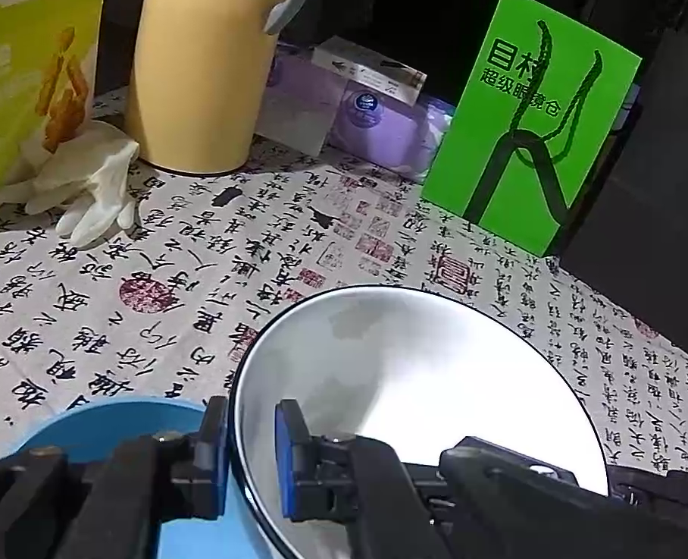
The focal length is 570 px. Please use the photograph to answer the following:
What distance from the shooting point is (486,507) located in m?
0.081

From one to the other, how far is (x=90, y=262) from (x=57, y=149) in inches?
5.35

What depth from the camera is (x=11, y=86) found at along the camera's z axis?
1.242ft

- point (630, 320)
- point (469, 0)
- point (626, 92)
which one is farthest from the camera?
point (469, 0)

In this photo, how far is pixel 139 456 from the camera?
9.2cm

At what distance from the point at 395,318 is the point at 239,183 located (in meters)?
0.419

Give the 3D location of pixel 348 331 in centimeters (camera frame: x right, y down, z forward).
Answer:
(0.2, 1.7, 18.9)

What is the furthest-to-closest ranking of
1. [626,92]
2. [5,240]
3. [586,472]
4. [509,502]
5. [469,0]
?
1. [469,0]
2. [626,92]
3. [5,240]
4. [586,472]
5. [509,502]

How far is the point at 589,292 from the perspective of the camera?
667mm

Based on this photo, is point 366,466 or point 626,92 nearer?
point 366,466

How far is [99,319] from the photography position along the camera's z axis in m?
0.376

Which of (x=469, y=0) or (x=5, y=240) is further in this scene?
(x=469, y=0)

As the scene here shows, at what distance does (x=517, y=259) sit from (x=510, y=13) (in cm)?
28.7

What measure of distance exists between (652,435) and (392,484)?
51.9cm

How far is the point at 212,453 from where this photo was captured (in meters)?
0.109

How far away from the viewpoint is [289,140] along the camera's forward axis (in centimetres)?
67.3

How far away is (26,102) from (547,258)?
613 millimetres

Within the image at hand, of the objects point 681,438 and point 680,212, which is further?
point 680,212

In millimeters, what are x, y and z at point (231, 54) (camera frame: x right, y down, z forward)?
(-102, -212, 498)

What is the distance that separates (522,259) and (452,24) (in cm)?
346.6

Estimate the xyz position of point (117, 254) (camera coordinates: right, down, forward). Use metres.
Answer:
(-0.183, -0.020, 0.435)

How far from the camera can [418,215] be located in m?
0.644

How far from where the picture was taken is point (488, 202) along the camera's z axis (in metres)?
0.677
